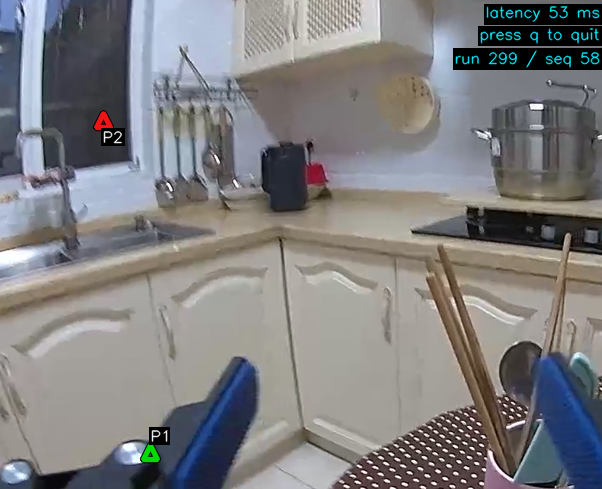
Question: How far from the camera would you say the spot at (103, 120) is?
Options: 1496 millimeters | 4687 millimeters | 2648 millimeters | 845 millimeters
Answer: 1496 millimeters

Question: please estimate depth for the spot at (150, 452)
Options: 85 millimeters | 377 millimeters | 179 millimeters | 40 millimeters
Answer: 85 millimeters

